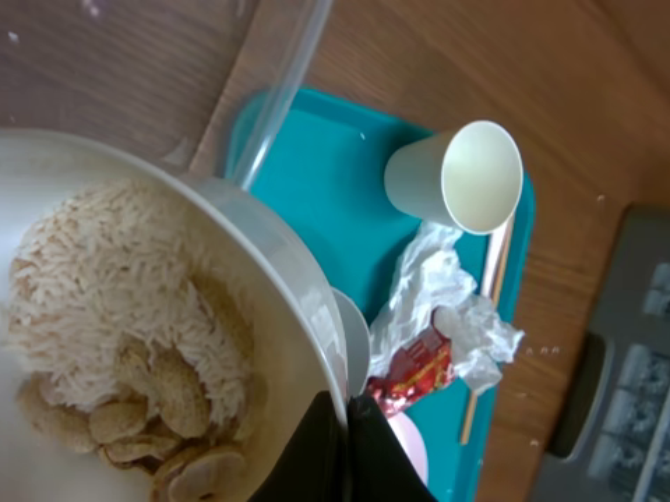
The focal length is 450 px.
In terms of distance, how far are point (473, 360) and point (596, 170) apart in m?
0.302

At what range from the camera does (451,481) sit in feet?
1.500

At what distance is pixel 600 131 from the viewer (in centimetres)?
50.0

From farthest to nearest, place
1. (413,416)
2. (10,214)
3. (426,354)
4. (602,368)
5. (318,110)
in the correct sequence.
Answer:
(602,368) → (413,416) → (426,354) → (318,110) → (10,214)

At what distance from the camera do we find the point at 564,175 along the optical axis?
1.576 ft

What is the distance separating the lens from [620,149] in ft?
1.712

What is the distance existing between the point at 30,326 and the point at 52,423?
2.5 cm

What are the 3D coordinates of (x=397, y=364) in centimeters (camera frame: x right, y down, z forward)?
(4.8, 8.8, 35.0)

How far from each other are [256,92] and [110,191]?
22.1 centimetres

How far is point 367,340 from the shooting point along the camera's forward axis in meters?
0.326

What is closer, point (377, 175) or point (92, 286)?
point (92, 286)

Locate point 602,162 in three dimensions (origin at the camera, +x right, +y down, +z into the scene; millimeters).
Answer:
(306, -101, 509)

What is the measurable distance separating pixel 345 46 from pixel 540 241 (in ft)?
0.949

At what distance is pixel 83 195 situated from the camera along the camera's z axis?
114mm

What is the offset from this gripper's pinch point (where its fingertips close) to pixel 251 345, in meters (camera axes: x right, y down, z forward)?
(-0.022, -0.010, 0.021)

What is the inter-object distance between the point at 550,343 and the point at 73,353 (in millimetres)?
507

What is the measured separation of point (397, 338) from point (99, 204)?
0.269 meters

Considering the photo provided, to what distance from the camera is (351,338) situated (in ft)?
1.098

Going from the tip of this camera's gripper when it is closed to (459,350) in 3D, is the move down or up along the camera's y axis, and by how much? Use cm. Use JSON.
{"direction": "down", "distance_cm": 4.4}

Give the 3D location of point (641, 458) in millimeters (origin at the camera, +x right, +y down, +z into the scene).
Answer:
(314, 212, 452)

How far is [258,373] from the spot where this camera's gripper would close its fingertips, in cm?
2.9

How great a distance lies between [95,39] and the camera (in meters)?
0.266

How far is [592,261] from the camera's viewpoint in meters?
0.524

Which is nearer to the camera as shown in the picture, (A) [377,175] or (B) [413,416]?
(A) [377,175]

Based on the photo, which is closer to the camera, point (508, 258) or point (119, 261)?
point (119, 261)

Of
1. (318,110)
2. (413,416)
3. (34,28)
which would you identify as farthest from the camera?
(413,416)

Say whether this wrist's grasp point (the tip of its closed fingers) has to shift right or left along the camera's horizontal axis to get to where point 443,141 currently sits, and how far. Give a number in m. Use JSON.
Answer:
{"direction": "right", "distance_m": 0.072}
